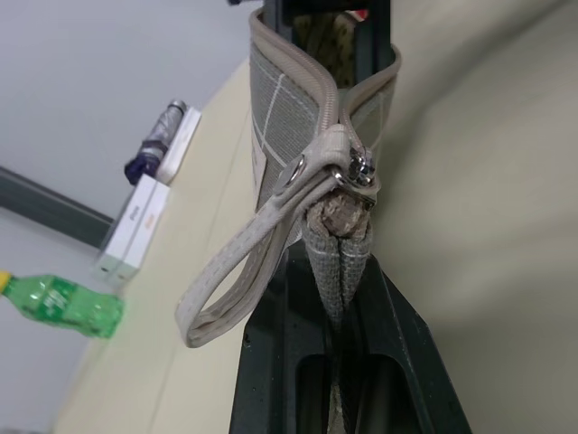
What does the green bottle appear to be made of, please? It appears to be made of plastic.
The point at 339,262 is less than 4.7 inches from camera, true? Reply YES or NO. YES
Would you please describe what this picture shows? A black gripper holds a grey checked fabric pouch with a beige wrist strap above a pale table, with a green bottle, white boxes and a dark cylindrical item in the background.
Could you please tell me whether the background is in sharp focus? No, it's somewhat blurry.
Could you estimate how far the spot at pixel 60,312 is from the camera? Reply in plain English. Around 16.9 inches.
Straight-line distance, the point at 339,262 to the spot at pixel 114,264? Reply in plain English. Roughly 20.4 inches.
